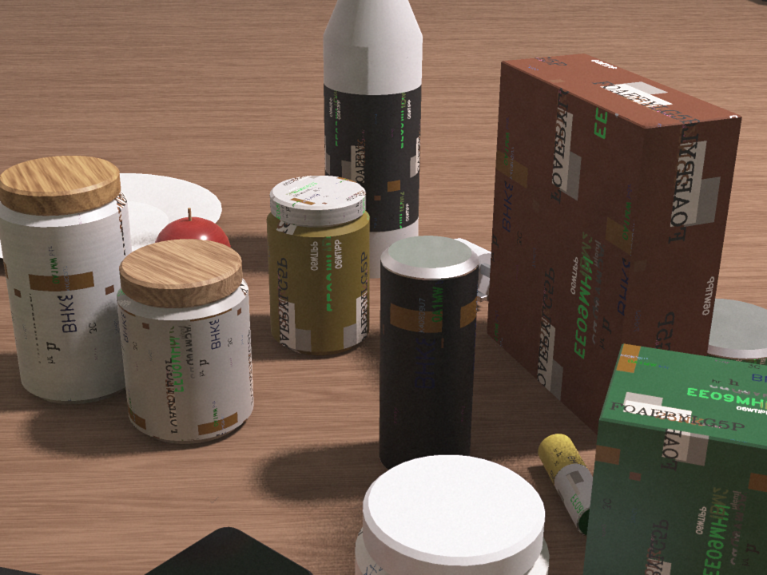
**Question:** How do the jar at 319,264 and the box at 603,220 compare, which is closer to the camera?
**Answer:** The box.

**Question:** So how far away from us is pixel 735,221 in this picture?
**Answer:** Close to 39.7 inches.

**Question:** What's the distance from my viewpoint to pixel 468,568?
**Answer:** 14.0 inches.

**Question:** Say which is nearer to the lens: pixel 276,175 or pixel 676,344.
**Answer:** Pixel 676,344 is in front.

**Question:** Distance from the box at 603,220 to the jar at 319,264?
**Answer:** Straight line: 7.8 inches.

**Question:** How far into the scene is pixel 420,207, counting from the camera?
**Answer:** About 40.7 inches.

